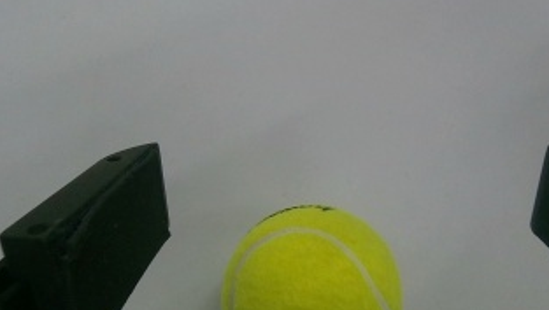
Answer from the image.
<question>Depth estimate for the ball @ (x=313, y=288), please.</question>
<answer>around 115 millimeters</answer>
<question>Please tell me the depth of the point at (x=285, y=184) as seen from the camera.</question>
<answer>around 200 millimeters</answer>
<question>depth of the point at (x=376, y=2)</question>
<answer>around 275 millimeters</answer>
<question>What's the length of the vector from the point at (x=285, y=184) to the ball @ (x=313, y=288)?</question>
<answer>around 89 millimeters</answer>
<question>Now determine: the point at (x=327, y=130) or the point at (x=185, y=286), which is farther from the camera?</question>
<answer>the point at (x=327, y=130)</answer>
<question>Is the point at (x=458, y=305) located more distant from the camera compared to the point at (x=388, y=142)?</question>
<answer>no</answer>
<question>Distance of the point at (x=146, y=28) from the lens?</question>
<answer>around 228 millimeters</answer>
